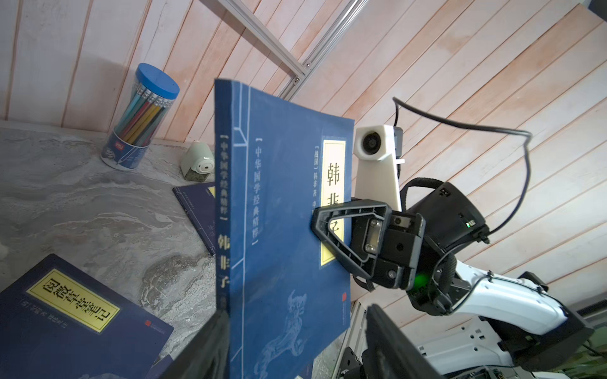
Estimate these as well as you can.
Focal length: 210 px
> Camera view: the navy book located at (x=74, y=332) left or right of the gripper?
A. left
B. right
A.
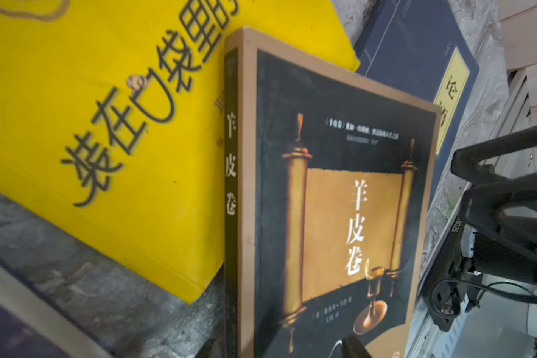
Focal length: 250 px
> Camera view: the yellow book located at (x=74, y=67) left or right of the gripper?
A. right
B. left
B.
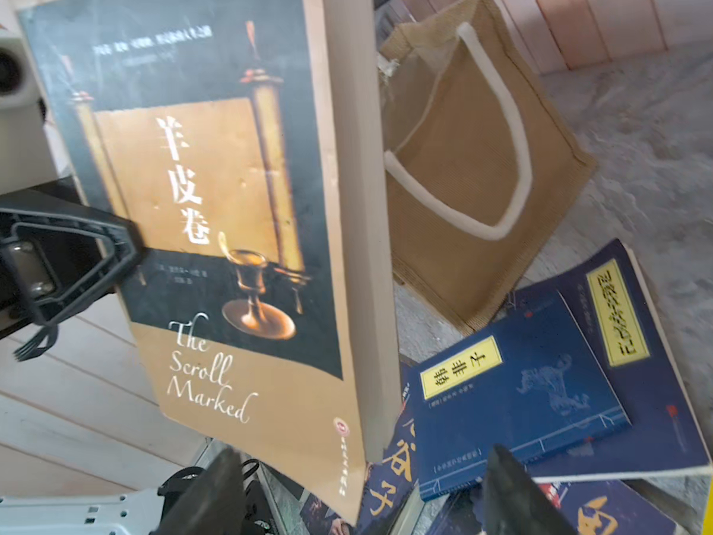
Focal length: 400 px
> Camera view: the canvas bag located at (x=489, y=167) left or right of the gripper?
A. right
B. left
A.
